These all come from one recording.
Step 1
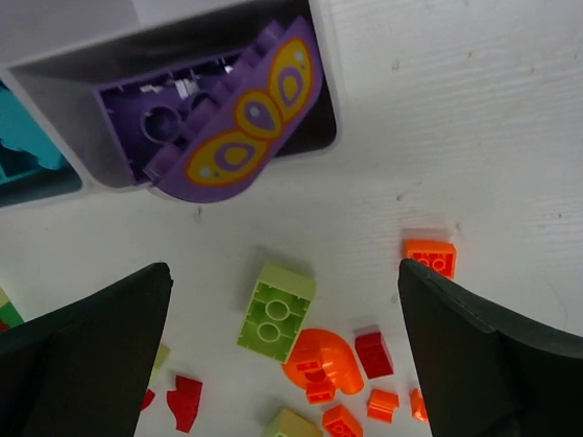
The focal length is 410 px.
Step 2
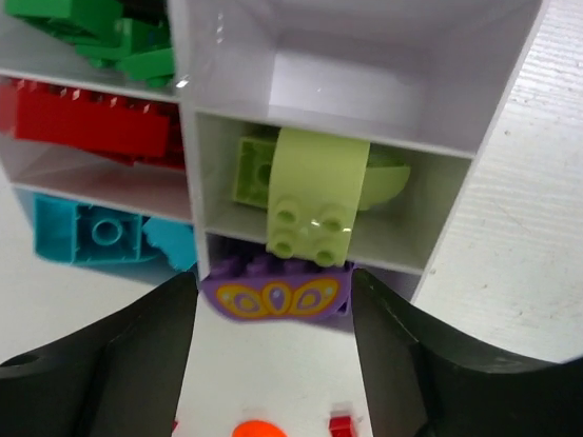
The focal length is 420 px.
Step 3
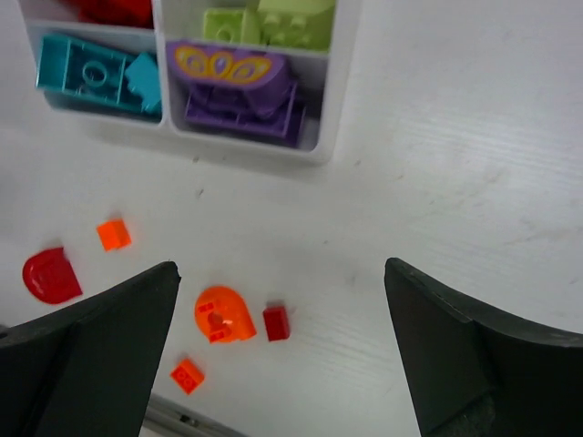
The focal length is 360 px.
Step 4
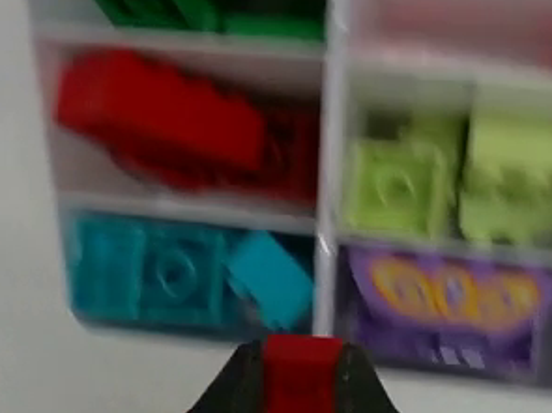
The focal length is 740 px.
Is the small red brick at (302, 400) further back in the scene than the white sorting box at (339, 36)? nope
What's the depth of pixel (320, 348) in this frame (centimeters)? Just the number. 15.2
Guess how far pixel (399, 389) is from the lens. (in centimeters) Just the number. 31.8
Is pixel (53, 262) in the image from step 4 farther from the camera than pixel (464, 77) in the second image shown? yep
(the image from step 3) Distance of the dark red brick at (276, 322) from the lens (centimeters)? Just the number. 27.3
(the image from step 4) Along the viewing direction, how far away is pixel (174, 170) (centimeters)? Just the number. 28.6
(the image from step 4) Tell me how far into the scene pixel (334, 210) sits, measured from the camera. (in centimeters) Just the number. 23.5
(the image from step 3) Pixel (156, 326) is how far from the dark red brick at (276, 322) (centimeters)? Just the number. 15.7
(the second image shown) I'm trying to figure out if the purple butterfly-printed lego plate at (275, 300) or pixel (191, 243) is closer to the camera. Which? purple butterfly-printed lego plate at (275, 300)
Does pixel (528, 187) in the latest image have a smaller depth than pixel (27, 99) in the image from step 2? nope
